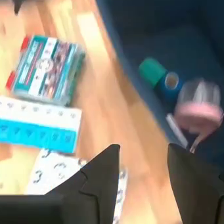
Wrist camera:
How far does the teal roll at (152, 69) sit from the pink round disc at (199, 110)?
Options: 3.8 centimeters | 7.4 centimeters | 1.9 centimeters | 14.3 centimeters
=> 14.3 centimeters
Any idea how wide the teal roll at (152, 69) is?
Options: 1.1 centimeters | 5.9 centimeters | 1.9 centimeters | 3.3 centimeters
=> 5.9 centimeters
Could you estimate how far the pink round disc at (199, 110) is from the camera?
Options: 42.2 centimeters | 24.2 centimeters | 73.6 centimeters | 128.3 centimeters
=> 42.2 centimeters
